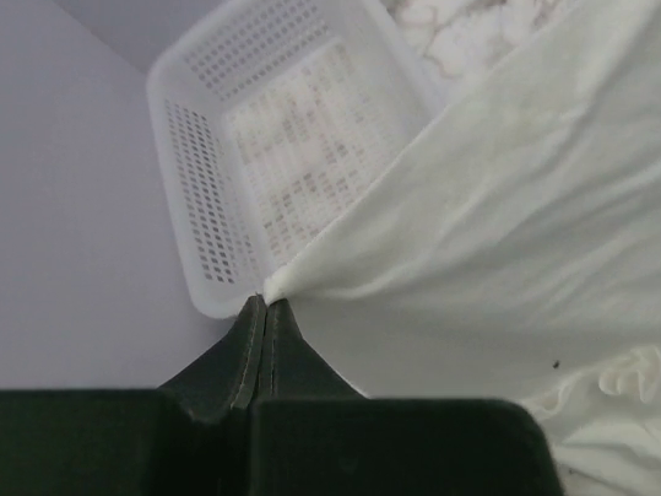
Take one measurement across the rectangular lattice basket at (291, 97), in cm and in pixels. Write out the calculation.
Physical size ≈ 27.4 cm
Opposite edges: (171, 209), (385, 11)
Apparent size = √((385 - 171)² + (209 - 11)²) = 292 px
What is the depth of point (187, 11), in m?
0.571
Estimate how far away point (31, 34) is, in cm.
46.9
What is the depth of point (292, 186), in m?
0.546
